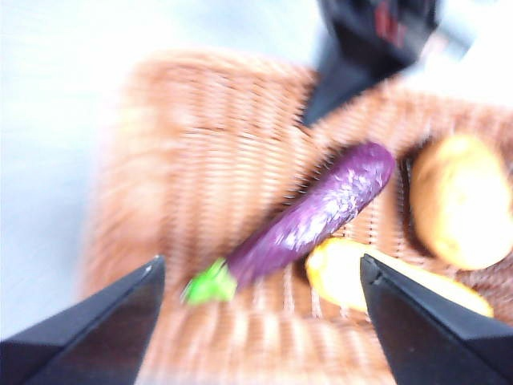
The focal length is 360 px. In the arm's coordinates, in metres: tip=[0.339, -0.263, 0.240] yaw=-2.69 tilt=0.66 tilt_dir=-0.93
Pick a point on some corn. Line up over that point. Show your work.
Corn: pixel (342, 273)
Where the gripper would land: (289, 283)
Gap right in the image ≈ 0.035 m
Gap up in the image ≈ 0.005 m
Image right, in the arm's axes = (cos(yaw), sin(yaw)) = (cos(-2.69), sin(-2.69)) = (-0.900, -0.436)
Image up, in the arm's axes = (-sin(yaw), cos(yaw)) = (0.436, -0.900)
Move = gap right × image right + gap up × image up = 0.035 × (-0.900, -0.436) + 0.005 × (0.436, -0.900) = (-0.029, -0.020) m
Goal = tip + move = (0.339, -0.263) + (-0.029, -0.020) = (0.310, -0.283) m
Distance to move = √((-0.029)² + (-0.020)²) = 0.035 m
Lined up to begin with (within 0.02 m)? 0.035 ≥ 0.02, so no
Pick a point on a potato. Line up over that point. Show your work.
Potato: pixel (461, 201)
Where the gripper would land: (289, 283)
Gap right in the image ≈ 0.113 m
Gap up in the image ≈ 0.049 m
Image right, in the arm's axes = (cos(yaw), sin(yaw)) = (cos(-2.69), sin(-2.69)) = (-0.900, -0.436)
Image up, in the arm's axes = (-sin(yaw), cos(yaw)) = (0.436, -0.900)
Move = gap right × image right + gap up × image up = 0.113 × (-0.900, -0.436) + 0.049 × (0.436, -0.900) = (-0.080, -0.093) m
Goal = tip + move = (0.339, -0.263) + (-0.080, -0.093) = (0.259, -0.356) m
Distance to move = √((-0.080)² + (-0.093)²) = 0.123 m
Lined up to begin with (within 0.02 m)? 0.123 ≥ 0.02, so no
